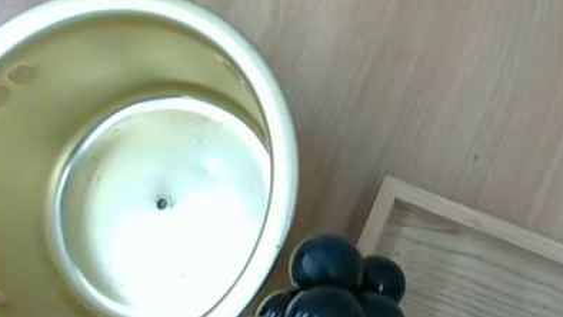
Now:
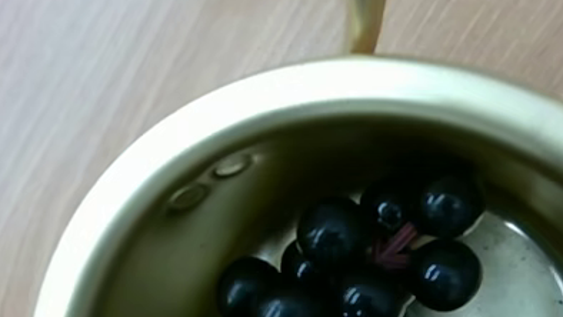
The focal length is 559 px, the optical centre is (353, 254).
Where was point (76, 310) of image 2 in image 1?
out of view
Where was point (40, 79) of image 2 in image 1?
out of view
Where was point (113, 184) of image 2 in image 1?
out of view
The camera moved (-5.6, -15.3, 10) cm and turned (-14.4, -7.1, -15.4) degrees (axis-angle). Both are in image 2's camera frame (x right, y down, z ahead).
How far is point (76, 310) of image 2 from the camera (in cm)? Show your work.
Match in image 1: out of view, so can't triangulate
Depth ≈ 12.8 cm
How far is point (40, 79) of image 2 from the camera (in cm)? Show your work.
Match in image 1: out of view, so can't triangulate
Depth ≈ 20.6 cm
